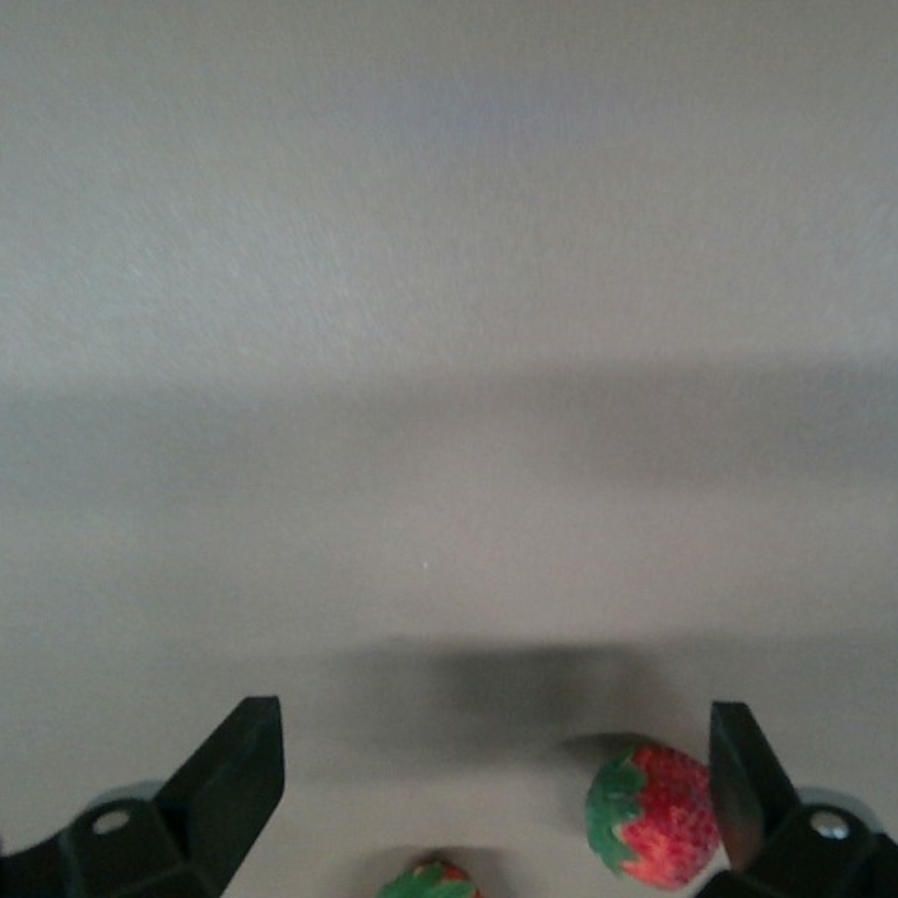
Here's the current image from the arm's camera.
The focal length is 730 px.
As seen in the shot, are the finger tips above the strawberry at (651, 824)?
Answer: yes
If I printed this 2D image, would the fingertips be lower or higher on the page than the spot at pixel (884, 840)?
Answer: higher
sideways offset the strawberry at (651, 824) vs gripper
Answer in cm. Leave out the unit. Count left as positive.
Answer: -3.5
